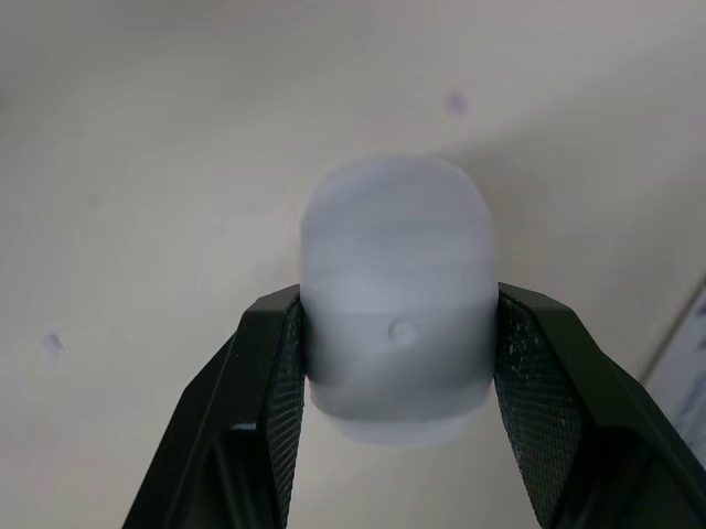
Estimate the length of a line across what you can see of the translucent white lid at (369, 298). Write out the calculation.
Physical span ≈ 3.8 cm
Edges: (301, 298), (496, 298)
Span in pixels = 496 - 301 = 195 px
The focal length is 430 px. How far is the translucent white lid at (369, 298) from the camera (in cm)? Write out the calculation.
Distance from the camera = focal length · physical span / span in pixels = 430 · 3.8 / 195 = 8.4 cm
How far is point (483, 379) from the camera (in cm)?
8.6
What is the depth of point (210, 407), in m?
0.061
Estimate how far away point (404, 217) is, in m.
0.081
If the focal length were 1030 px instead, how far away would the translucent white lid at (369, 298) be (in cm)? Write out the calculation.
Distance from the camera = focal length · physical span / span in pixels = 1030 · 3.8 / 195 = 20.1 cm
